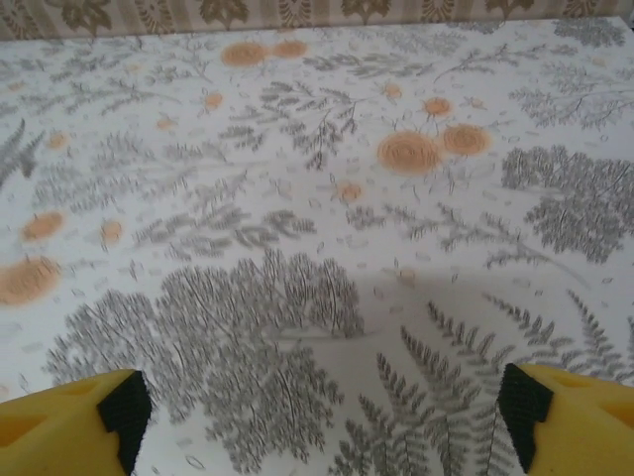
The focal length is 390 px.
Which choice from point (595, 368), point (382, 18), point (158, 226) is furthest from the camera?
point (382, 18)

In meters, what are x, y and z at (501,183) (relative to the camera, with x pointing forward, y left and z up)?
(0.239, -0.113, 0.033)

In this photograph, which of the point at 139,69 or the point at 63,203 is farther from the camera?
the point at 139,69

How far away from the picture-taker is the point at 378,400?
17.1 cm

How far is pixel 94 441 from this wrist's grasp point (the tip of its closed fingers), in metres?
0.049

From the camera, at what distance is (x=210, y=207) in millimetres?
238

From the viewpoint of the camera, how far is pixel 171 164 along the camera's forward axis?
26.2 cm

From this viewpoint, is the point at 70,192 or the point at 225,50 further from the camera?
the point at 225,50

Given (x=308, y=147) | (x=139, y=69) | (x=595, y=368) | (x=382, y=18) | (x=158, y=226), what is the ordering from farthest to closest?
(x=382, y=18), (x=139, y=69), (x=308, y=147), (x=158, y=226), (x=595, y=368)

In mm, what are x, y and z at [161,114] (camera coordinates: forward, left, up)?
(294, 121, 94)

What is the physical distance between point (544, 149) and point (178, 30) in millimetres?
360

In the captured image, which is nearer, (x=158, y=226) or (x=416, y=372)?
(x=416, y=372)

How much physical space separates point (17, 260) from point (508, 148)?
313mm

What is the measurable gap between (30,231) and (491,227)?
0.276 metres

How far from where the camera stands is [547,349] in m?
0.180

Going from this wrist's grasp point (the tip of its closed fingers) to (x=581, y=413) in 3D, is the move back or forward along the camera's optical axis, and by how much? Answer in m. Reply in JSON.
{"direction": "back", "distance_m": 0.027}

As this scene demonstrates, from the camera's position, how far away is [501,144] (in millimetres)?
260

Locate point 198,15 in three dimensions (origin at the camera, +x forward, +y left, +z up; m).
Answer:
(0.383, 0.121, 0.222)

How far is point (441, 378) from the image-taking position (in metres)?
0.174

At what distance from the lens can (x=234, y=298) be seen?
202 mm

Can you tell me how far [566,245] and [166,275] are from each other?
0.221 m

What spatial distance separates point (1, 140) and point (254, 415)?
282 millimetres

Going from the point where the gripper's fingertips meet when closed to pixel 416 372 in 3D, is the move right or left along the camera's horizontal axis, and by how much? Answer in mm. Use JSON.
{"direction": "right", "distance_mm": 43}

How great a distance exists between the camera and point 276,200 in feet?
0.784

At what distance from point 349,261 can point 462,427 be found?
95 mm

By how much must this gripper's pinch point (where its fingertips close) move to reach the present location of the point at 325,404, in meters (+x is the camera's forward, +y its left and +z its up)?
(0.077, -0.001, -0.038)

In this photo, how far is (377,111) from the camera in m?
0.285
